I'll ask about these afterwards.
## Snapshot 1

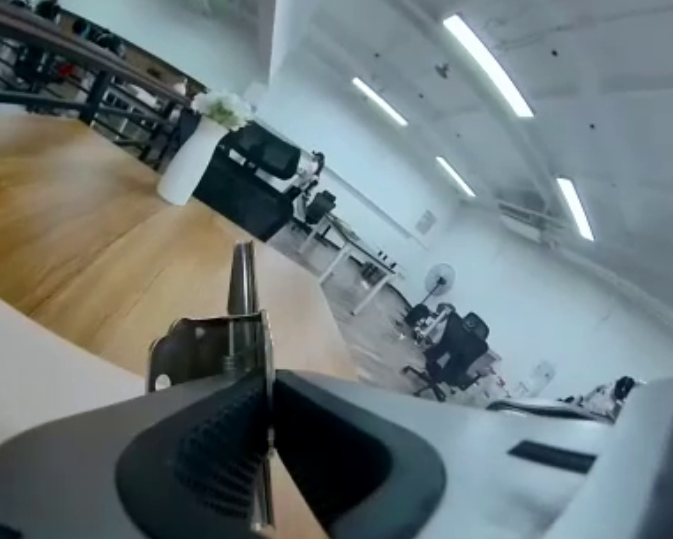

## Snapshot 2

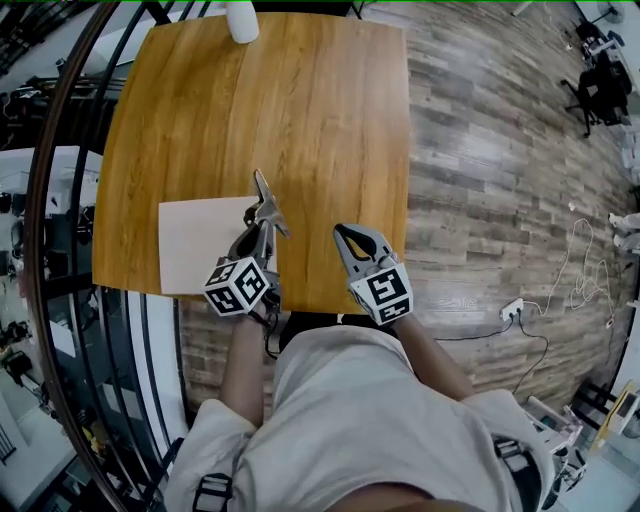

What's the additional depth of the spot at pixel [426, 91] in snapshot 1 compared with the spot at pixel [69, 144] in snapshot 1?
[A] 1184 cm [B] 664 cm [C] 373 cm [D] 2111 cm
[C] 373 cm
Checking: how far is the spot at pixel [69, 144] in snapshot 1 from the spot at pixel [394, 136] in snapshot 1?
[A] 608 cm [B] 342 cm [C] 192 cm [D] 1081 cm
[A] 608 cm
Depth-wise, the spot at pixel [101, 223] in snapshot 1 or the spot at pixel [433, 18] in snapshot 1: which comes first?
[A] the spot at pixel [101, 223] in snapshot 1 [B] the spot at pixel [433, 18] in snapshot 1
[A] the spot at pixel [101, 223] in snapshot 1
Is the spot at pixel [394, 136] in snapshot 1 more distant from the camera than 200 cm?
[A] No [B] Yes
[B] Yes
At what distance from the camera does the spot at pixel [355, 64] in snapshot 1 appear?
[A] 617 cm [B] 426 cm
[B] 426 cm
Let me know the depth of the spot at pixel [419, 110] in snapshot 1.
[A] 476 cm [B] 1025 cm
[A] 476 cm
